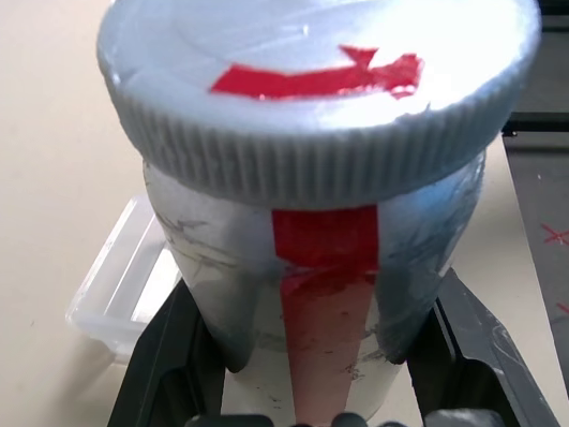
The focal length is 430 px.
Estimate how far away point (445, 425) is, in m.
0.063
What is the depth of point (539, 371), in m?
0.231
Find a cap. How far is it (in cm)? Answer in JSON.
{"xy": [275, 98], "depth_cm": 4.6}
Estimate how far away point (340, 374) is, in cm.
8.4
